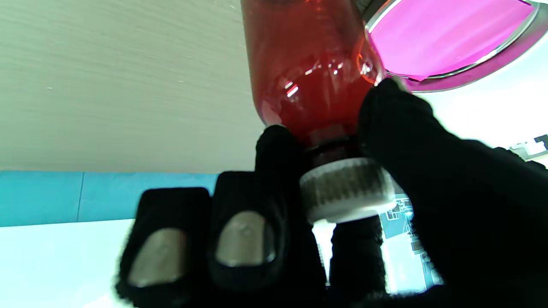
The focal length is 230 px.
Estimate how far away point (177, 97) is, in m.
0.23
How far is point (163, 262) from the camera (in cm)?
5.8
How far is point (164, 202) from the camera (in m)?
0.07
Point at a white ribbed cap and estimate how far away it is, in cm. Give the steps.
Location: (344, 191)
Endpoints: (342, 159), (354, 219)
Span in the image = sqrt((354 - 342)**2 + (219 - 159)**2) = 61 px
Actual span ~ 2.3 cm
Depth = focal length * actual span / span in the image = 230 * 2.3 / 61 = 8.7 cm
